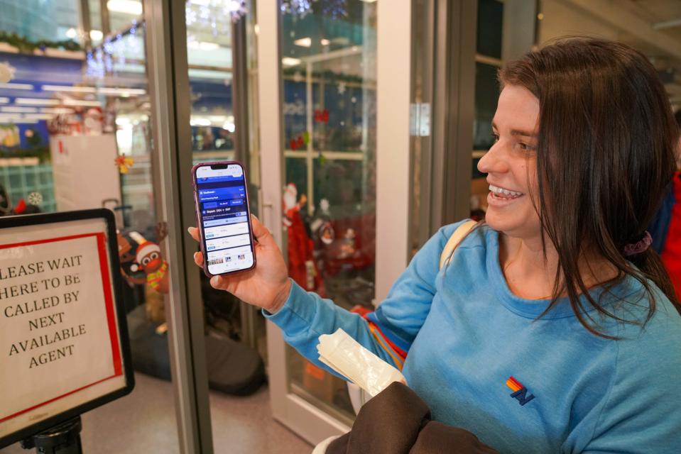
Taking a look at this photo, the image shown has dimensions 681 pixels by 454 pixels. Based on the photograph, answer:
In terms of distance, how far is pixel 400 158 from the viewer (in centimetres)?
200

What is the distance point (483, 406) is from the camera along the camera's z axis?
81 cm

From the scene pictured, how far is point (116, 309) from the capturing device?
1.07 metres

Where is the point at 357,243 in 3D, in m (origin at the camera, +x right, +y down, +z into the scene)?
(0.09, 0.09, 2.58)

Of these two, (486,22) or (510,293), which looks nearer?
(510,293)

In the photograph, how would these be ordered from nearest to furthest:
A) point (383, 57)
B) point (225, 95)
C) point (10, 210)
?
point (10, 210) < point (383, 57) < point (225, 95)

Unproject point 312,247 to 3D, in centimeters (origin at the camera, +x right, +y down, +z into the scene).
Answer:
(-15, 11, 254)

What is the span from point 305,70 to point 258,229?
1.70 m

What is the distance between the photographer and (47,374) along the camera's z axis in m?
0.96

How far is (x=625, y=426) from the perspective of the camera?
66 centimetres

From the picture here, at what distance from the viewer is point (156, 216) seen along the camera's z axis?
59.3 inches

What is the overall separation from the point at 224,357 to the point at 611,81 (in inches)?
99.0

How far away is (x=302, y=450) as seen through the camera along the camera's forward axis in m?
2.29

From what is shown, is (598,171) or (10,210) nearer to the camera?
(598,171)

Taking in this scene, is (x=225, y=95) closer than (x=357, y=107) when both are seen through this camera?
No

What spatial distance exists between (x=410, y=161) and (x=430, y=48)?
0.46 meters

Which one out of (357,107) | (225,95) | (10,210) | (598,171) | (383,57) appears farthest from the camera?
(225,95)

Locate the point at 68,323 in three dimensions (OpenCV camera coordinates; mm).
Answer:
(-568, 201, 998)

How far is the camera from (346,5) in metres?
2.43

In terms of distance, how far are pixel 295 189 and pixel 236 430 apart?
49.4 inches

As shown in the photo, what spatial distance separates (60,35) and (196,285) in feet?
2.87

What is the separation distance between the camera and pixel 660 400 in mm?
655

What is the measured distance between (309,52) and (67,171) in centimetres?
142
